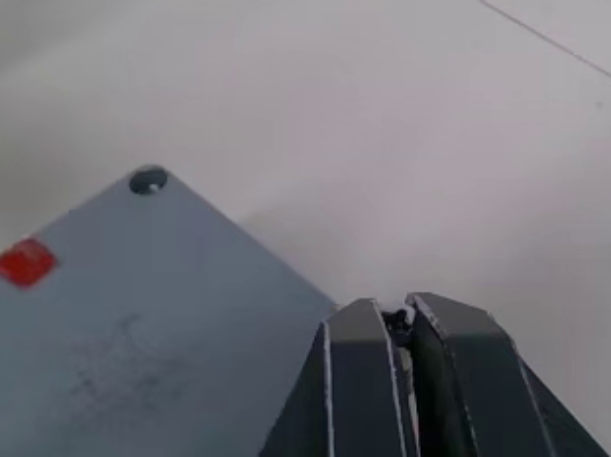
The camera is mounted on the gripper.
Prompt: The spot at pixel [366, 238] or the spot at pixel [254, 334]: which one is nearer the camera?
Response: the spot at pixel [254, 334]

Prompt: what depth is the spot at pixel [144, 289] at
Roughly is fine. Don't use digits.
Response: thirteen centimetres

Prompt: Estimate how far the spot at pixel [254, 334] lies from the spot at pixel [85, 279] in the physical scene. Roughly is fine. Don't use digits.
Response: three centimetres

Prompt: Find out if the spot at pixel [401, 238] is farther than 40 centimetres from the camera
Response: no

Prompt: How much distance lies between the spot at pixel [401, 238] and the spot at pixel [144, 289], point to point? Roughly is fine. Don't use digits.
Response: ten centimetres

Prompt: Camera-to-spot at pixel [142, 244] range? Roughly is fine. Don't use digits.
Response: fourteen centimetres

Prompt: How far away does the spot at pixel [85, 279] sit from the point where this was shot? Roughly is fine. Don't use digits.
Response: thirteen centimetres

